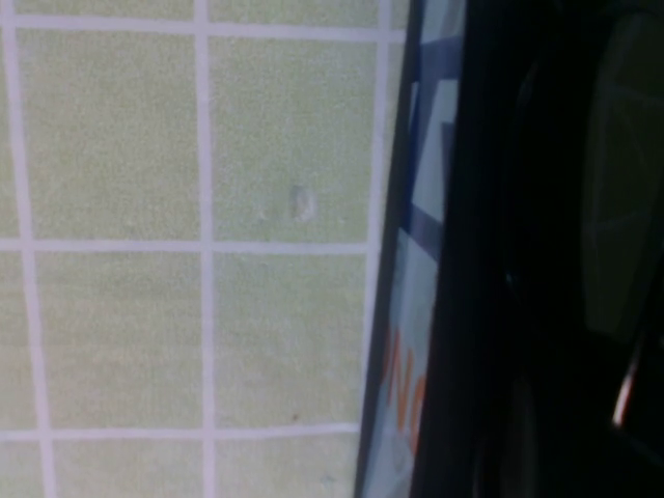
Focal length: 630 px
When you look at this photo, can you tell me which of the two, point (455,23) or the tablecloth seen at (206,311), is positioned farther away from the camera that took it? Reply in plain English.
Comparing the tablecloth seen at (206,311) and point (455,23), the more distant object is the tablecloth seen at (206,311).
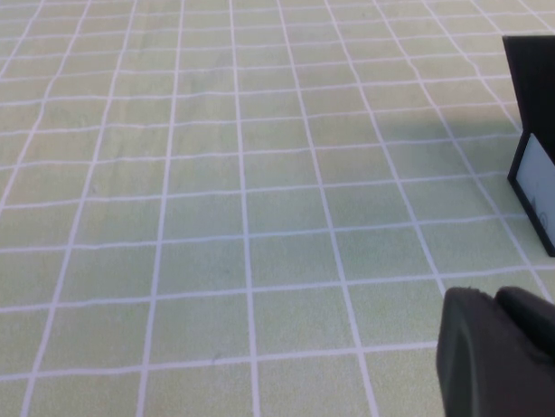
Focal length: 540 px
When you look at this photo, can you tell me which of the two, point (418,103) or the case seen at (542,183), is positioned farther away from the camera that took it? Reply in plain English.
Comparing the case seen at (542,183) and point (418,103), the more distant object is point (418,103).
